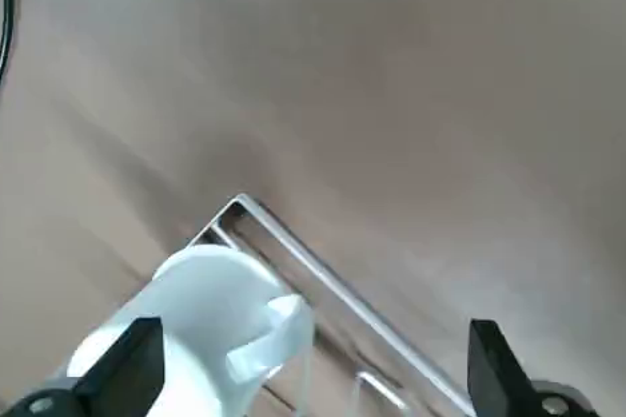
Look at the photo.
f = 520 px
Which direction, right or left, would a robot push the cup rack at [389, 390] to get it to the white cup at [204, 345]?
left

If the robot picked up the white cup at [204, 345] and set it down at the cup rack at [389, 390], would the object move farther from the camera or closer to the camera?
farther

